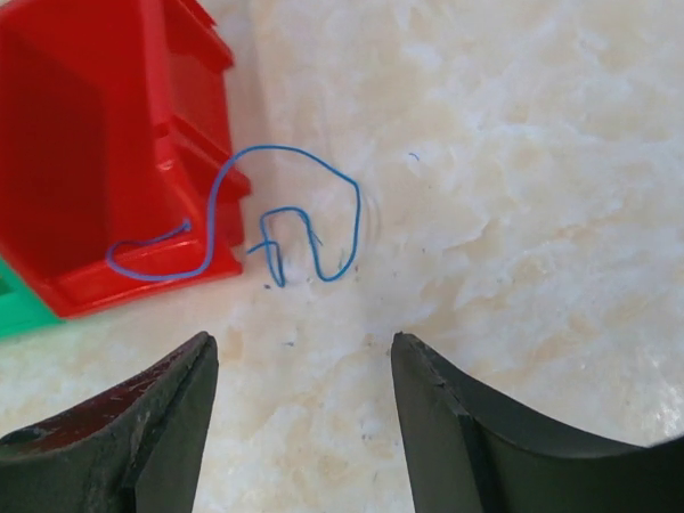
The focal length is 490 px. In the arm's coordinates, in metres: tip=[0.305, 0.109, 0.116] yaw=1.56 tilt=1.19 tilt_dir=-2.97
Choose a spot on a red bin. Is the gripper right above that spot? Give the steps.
Red bin: at (108, 143)
Spot straight below the gripper: (393, 367)
Offset right in the picture ~ -0.188 m
Offset up in the picture ~ 0.155 m
Picture right, in the arm's axes = (cos(yaw), sin(yaw)) = (cos(1.56), sin(1.56)) = (0.011, 1.000)
Picture up, in the arm's axes = (-sin(yaw), cos(yaw)) = (-1.000, 0.011)
Move = offset right * picture right + offset up * picture up = -0.188 * (0.011, 1.000) + 0.155 * (-1.000, 0.011) = (-0.157, -0.186) m
Target = tip + move = (0.305, 0.109) + (-0.157, -0.186) = (0.148, -0.077) m
Distance to move = sqrt((-0.157)**2 + (-0.186)**2) = 0.243 m
Lined up (within 0.02 m)? 0.243 >= 0.02, so no
